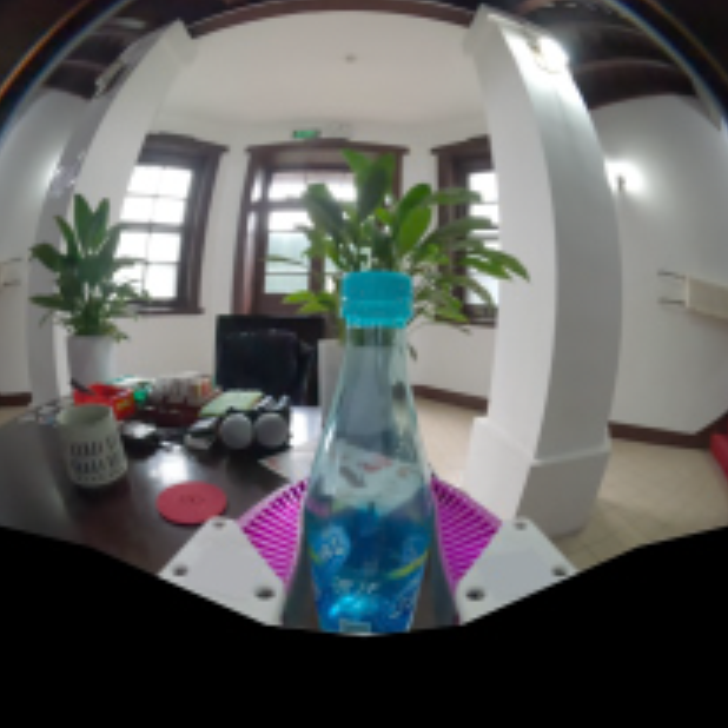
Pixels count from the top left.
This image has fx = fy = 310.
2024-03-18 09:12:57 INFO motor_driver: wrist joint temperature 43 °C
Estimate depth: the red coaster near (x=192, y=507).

0.28 meters

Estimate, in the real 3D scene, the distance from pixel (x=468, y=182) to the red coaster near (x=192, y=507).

3.83 meters

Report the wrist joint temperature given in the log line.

The wrist joint temperature is 43 °C.

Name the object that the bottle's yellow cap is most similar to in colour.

The cap is turquoise blue, not yellow.

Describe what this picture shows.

A bottle of blue liquid stands close to the camera in a white-walled room with a dark desk, leafy potted plants, white pillars and dark-framed windows.

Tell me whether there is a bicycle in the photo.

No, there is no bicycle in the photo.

